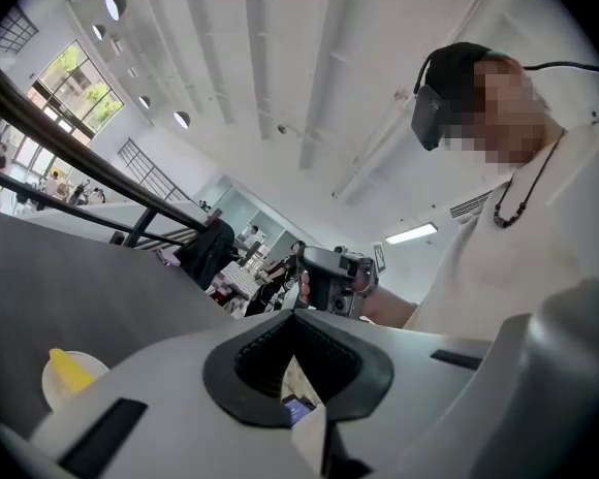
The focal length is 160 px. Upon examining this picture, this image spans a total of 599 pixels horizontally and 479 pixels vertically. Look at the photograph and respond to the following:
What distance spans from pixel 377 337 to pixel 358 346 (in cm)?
1.2

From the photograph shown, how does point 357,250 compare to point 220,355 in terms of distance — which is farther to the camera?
point 357,250

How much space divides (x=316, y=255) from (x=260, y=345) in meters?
0.161

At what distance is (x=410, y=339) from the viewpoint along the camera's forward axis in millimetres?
59

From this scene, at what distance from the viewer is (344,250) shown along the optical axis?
0.304 m

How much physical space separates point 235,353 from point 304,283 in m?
0.205

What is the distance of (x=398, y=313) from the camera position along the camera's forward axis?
282mm

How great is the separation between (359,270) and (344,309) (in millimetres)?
70

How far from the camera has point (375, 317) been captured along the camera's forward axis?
0.287 meters

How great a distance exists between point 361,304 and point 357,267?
6.9 centimetres

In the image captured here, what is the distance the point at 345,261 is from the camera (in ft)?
0.781

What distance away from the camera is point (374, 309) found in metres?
0.285

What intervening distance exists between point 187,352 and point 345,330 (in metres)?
0.078

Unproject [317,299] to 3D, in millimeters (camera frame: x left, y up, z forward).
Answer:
(-30, -100, 249)

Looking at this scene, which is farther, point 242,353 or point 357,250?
point 357,250

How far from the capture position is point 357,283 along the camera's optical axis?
0.256 meters

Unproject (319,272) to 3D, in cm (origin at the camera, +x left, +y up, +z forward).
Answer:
(-3.1, -5.0, 23.6)

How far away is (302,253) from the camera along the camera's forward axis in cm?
22.4

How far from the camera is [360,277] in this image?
25.8 centimetres

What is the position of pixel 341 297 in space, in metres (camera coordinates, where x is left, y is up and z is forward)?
(-0.070, -0.098, 0.249)
